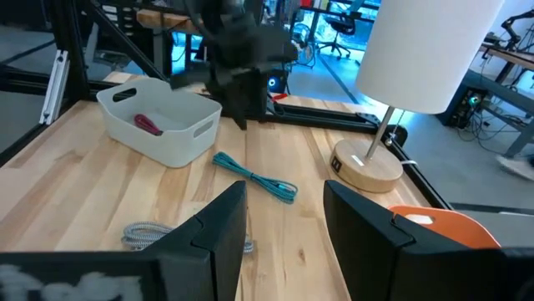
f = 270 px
Q: Depth of the orange bin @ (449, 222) from the viewer?
A) 720mm
B) 362mm
A: B
Q: how much do we shift the wrist sideways to center the fingers on the orange bin
A) 236mm left
B) 236mm right
A: B
Q: Identify whether the end effector should move up or down in the wrist image to point at the orange bin.
A) up
B) down
A: B
